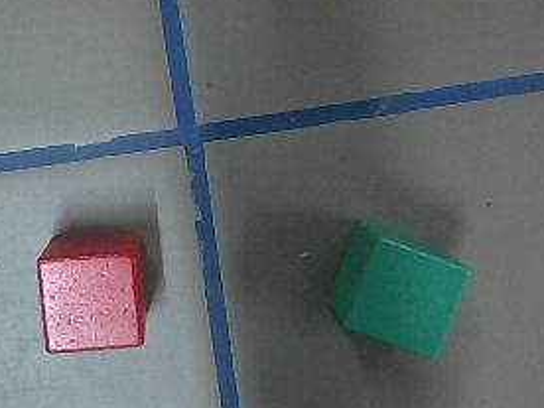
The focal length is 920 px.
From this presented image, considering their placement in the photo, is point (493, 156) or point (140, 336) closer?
point (140, 336)

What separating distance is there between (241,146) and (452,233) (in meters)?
0.123

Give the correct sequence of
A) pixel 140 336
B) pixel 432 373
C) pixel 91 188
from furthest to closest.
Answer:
pixel 432 373
pixel 91 188
pixel 140 336

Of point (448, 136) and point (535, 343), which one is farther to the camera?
point (535, 343)

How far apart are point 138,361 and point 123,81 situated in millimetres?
154

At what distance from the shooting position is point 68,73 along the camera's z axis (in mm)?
468

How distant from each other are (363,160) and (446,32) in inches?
3.09

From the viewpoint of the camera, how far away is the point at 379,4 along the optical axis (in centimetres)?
47.8

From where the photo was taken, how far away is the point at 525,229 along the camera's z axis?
1.687 feet

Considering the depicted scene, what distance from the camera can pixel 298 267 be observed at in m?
0.505

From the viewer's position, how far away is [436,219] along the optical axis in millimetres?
507

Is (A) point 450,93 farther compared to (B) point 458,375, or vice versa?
(B) point 458,375

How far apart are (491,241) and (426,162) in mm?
57

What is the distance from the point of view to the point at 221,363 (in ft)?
1.680

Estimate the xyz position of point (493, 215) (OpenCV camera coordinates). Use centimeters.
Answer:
(11.7, 0.6, 51.0)

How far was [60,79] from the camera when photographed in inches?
18.46

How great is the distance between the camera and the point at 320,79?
48.4cm

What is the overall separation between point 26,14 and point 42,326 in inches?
6.62

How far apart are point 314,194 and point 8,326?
0.591 feet

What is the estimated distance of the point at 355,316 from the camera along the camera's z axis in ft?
1.494

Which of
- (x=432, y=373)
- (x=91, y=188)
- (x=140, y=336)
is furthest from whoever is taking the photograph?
(x=432, y=373)

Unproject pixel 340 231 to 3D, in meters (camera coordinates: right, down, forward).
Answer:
(0.036, 0.014, 0.503)

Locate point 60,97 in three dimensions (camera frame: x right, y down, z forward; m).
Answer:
(-0.110, -0.055, 0.471)
